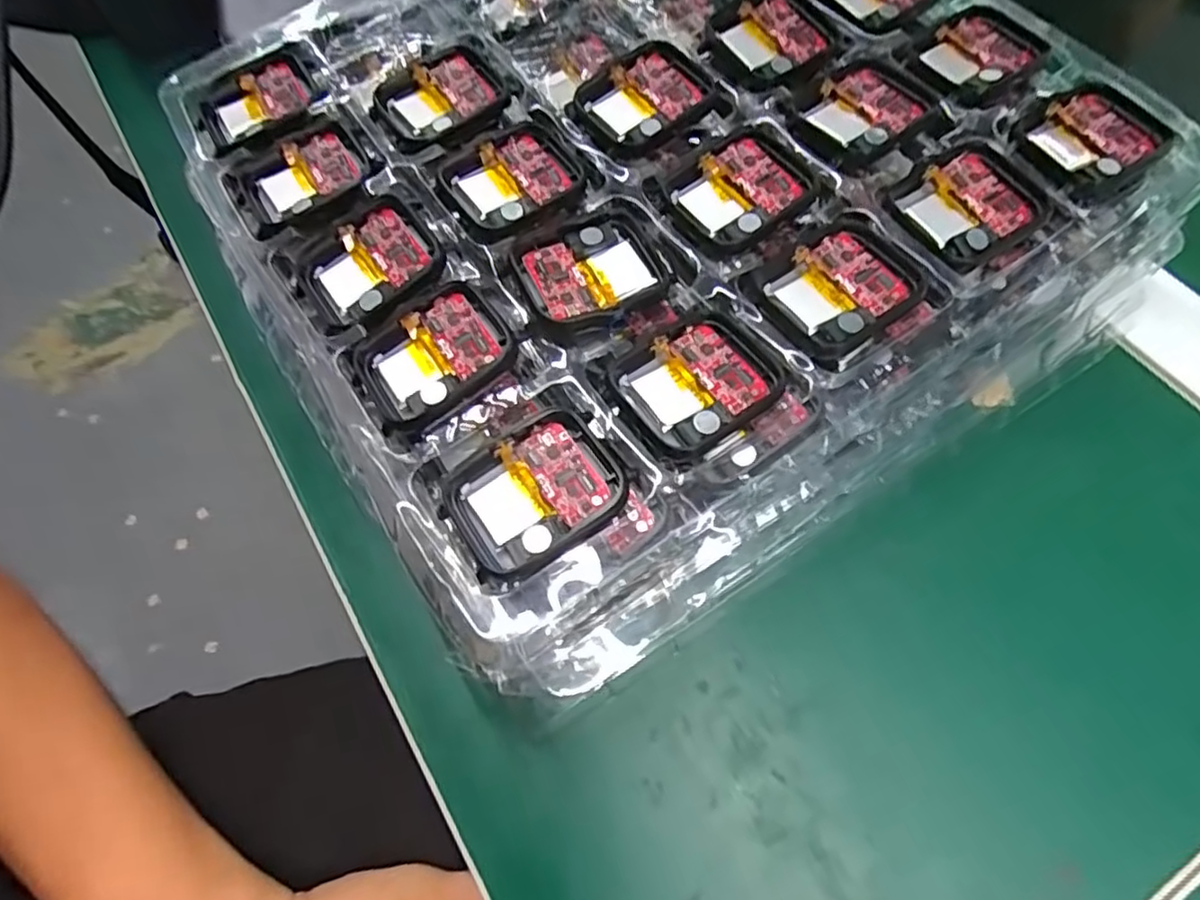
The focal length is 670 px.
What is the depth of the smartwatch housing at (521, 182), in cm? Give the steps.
Opposite edges: (457, 219), (572, 155)
Physical size ≈ 4.5 cm
Size in the image = √((572 − 457)² + (219 − 155)²) = 132 px
Depth = focal length × physical size ÷ size in the image = 670 × 4.5 ÷ 132 = 22.8 cm
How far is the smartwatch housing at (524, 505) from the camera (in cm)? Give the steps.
Opposite edges: (464, 540), (605, 448)
Physical size ≈ 4.5 cm
Size in the image = √((605 − 464)² + (540 − 448)²) = 168 px
Depth = focal length × physical size ÷ size in the image = 670 × 4.5 ÷ 168 = 17.9 cm
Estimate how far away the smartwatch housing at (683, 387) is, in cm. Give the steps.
Opposite edges: (631, 427), (752, 340)
Physical size ≈ 4.3 cm
Size in the image = √((752 − 631)² + (427 − 340)²) = 149 px
Depth = focal length × physical size ÷ size in the image = 670 × 4.3 ÷ 149 = 19.3 cm
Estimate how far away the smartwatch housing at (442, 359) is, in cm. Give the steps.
Opposite edges: (369, 401), (494, 315)
Physical size ≈ 4.5 cm
Size in the image = √((494 − 369)² + (401 − 315)²) = 152 px
Depth = focal length × physical size ÷ size in the image = 670 × 4.5 ÷ 152 = 19.8 cm
